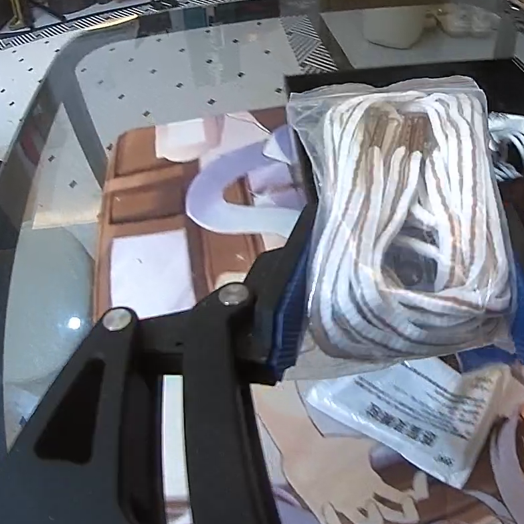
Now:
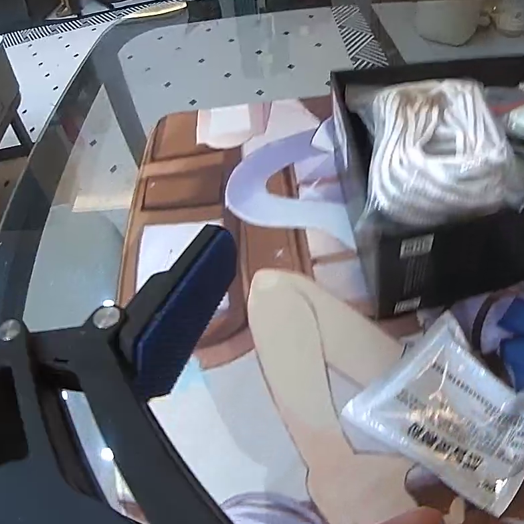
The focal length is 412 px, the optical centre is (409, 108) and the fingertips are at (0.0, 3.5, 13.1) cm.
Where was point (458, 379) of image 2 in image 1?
[407, 363]
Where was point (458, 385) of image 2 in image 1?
[407, 368]
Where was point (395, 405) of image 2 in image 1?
[354, 390]
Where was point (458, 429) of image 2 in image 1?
[412, 409]
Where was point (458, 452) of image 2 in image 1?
[414, 430]
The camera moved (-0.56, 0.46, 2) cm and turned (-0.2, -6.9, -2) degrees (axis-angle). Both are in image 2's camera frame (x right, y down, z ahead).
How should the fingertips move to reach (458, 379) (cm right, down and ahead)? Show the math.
Same point in image 1: (407, 363)
Lens distortion: too large to triangulate
Estimated depth ≈ 15.0 cm
Right of the camera ≈ 2.1 cm
Down from the camera ≈ 11.8 cm
Offset = (right, down, depth) - fingertips = (2.1, 11.8, 15.0) - (0.0, 3.5, 13.1) = (2.1, 8.3, 1.9) cm
Is that point where the fingertips would close? no
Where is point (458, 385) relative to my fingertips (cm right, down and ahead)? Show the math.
Same point in image 1: (407, 368)
Lens distortion: too large to triangulate
Estimated depth ≈ 14.8 cm
Right of the camera ≈ 2.1 cm
Down from the camera ≈ 12.0 cm
Offset = (right, down, depth) - fingertips = (2.1, 12.0, 14.8) - (0.0, 3.5, 13.1) = (2.1, 8.5, 1.7) cm
Is that point where the fingertips would close? no
